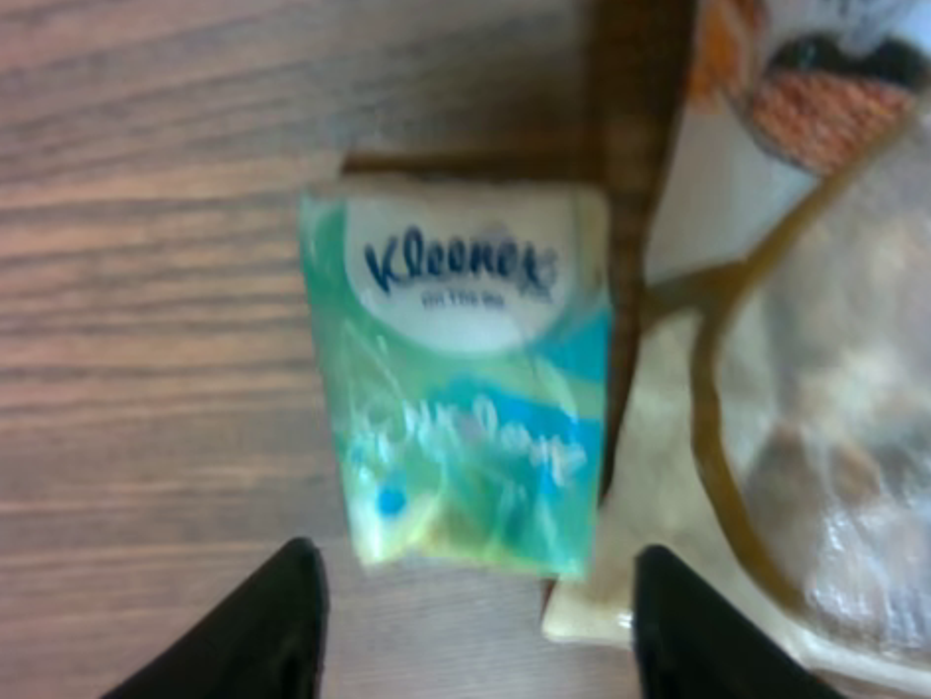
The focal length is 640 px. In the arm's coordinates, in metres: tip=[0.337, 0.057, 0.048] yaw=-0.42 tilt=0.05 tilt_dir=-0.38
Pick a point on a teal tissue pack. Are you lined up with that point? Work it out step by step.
Teal tissue pack: pixel (454, 267)
Where the gripper would land: (488, 484)
Offset right in the image ≈ -0.006 m
Offset up in the image ≈ 0.040 m
Image right, in the arm's axes = (cos(yaw), sin(yaw)) = (cos(-0.42), sin(-0.42)) = (0.913, -0.408)
Image up, in the arm's axes = (-sin(yaw), cos(yaw)) = (0.408, 0.913)
Move = offset right × image right + offset up × image up = -0.006 × (0.913, -0.408) + 0.040 × (0.408, 0.913) = (0.011, 0.039) m
Target = tip + move = (0.337, 0.057) + (0.011, 0.039) = (0.348, 0.096) m
Distance to move = √(0.011² + 0.039²) = 0.041 m
Lined up (within 0.02 m)? 0.041 ≥ 0.02, so no
